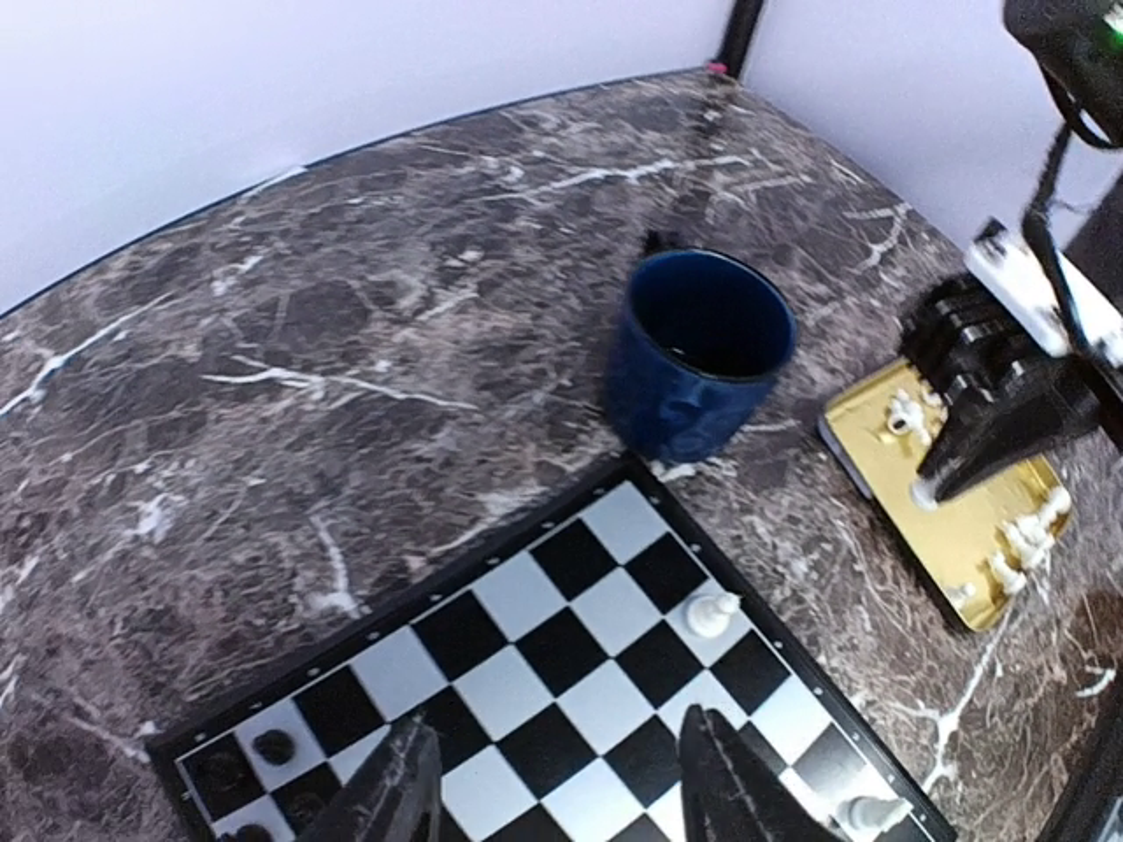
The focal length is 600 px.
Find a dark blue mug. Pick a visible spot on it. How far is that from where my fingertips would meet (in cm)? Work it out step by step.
Where the fingertips would meet: at (561, 742), depth: about 9.2 cm
Dark blue mug: at (704, 346), depth: about 34.6 cm
Forward = object depth - fingertip depth = 34.6 - 9.2 = 25.4 cm
Right of the fingertips: about 9.1 cm
Down from the fingertips: about -9.9 cm
Total distance = sqrt(forward^2 + right^2 + down^2) = sqrt(25.4^2 + 9.1^2 + (-9.9)^2) = 28.7 cm
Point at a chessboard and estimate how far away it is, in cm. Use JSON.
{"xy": [551, 658], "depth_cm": 25.0}
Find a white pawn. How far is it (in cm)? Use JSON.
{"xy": [711, 613], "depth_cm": 25.6}
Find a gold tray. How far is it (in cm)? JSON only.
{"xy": [953, 539], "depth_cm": 31.5}
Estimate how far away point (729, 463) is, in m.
0.332
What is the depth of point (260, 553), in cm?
27.5
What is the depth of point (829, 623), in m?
0.285
